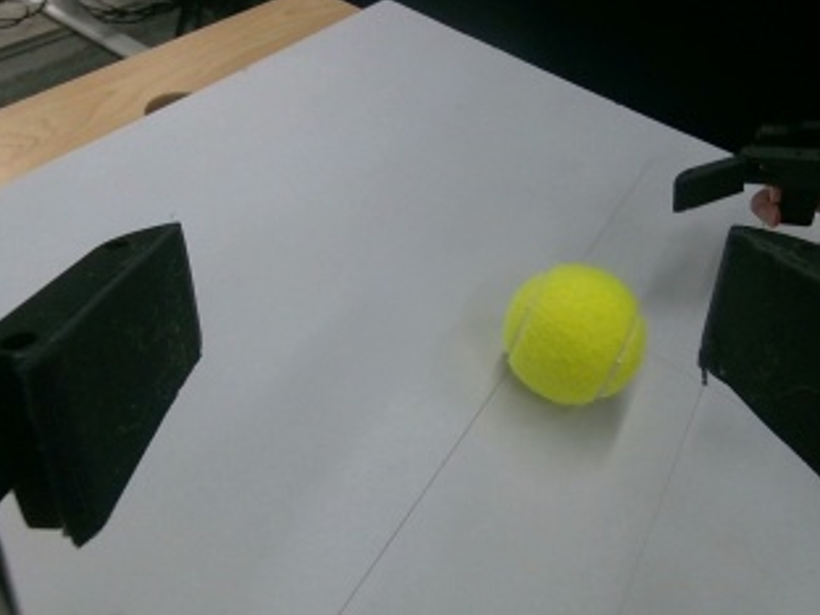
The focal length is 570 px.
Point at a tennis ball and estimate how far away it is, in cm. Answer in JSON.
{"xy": [576, 332], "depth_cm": 24.8}
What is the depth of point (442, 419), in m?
0.274
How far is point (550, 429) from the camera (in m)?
0.280
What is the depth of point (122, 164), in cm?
35.1
